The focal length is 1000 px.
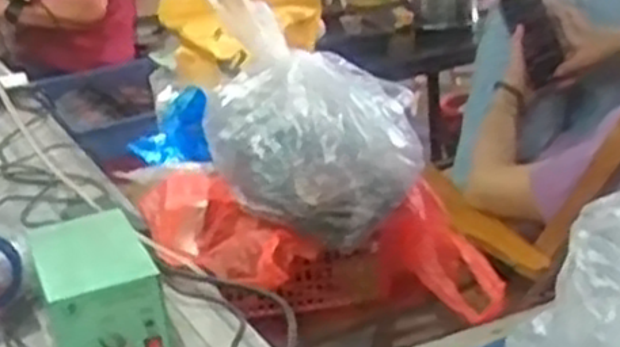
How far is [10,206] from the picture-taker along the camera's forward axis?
1194 mm

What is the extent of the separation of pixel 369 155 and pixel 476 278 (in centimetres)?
17.6

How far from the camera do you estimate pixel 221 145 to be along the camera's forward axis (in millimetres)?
1045

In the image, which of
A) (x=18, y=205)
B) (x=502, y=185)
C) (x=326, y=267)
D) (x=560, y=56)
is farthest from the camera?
(x=560, y=56)

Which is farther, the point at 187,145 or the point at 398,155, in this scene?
the point at 187,145

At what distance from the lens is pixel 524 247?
4.477ft

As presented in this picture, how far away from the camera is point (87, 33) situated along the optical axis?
7.307 ft

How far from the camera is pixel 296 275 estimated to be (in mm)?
1070

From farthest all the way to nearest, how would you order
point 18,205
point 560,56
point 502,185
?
point 560,56 > point 502,185 > point 18,205

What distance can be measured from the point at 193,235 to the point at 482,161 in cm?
56.0

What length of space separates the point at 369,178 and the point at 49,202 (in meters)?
0.398

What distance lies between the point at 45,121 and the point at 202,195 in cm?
61.4

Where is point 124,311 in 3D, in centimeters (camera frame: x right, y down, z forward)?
(-14.6, 10.8, 77.3)

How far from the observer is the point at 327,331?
3.698ft

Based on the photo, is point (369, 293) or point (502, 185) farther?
point (502, 185)

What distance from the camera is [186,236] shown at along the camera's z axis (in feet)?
3.321

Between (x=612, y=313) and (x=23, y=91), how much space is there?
139.9 cm

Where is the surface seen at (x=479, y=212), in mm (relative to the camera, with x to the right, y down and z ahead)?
(241, 56, 1437)

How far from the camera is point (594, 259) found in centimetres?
47.7

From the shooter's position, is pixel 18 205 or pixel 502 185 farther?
pixel 502 185

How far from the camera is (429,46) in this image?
2411mm

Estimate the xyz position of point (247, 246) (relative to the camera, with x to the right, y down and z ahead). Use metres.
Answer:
(-0.065, 0.075, 1.025)

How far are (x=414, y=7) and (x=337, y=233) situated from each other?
1.418 m
